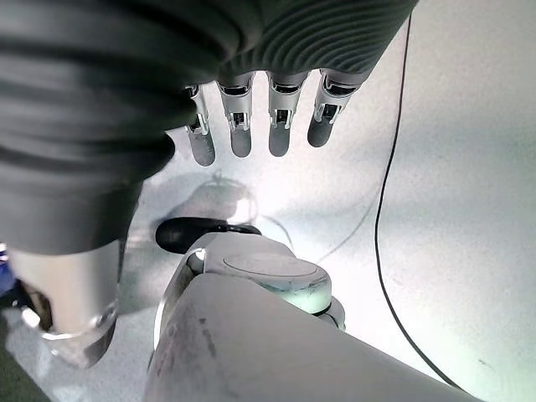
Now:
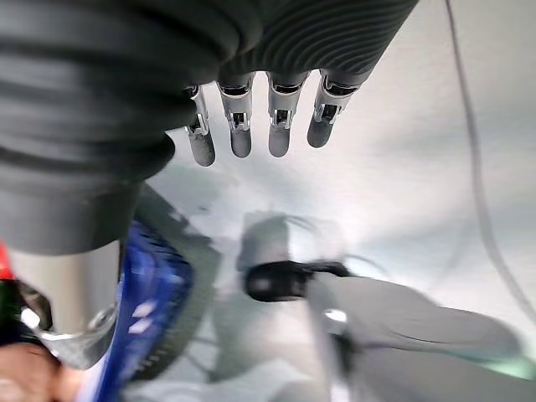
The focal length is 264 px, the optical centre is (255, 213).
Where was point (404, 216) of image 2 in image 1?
[324, 196]
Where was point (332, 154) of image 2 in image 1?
hidden
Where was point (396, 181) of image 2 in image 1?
[324, 162]
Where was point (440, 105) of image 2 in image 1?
[379, 99]
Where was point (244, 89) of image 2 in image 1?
on the gripper
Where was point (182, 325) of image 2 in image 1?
hidden
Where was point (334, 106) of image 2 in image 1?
on the gripper
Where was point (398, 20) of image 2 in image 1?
on the gripper
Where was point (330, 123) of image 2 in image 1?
on the gripper
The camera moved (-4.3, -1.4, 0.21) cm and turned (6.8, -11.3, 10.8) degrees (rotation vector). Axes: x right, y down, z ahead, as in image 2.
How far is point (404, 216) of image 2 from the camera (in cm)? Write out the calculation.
In image 1: (324, 196)
Lens distortion: small
Without the rotation = (324, 196) rotated by (-6.8, 11.3, -10.8) degrees = (381, 209)
Parallax in x = 381 - 404 = -23 px
Pixels from centre = 381 - 255 = 126 px
Depth = (focal length × move right - pixels from centre × move ahead) / parallax = (264 × (-4.3) - 126 × 0.21) / (-23) = (-1135.2 - 26.46) / (-23) = -1161.66 / (-23) = 50.5 cm
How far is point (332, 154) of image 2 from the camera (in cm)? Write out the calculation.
In image 1: hidden, so can't triangulate
Depth by eye ≈ 53.2 cm
